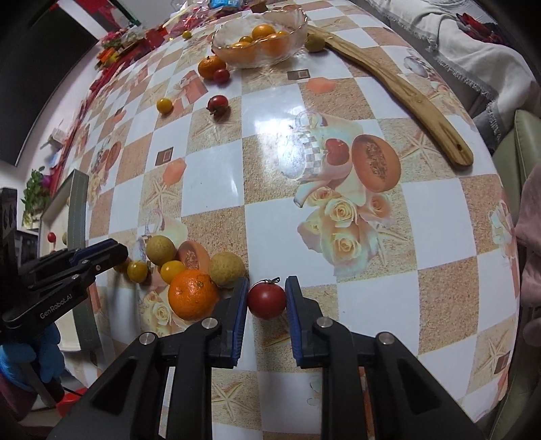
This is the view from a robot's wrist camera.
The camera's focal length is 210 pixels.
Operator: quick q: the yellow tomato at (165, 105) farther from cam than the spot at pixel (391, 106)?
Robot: Yep.
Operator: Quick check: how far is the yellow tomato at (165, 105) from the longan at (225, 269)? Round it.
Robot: Roughly 23 centimetres.
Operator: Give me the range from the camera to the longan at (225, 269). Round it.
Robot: Roughly 13 centimetres.
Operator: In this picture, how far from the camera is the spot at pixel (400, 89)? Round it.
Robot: Roughly 13 centimetres.
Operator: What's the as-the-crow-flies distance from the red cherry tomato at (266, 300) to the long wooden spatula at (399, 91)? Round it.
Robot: Roughly 22 centimetres.
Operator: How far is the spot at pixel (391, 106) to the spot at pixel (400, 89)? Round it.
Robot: Roughly 2 centimetres.
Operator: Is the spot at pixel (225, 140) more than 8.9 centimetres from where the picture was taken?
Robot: Yep.
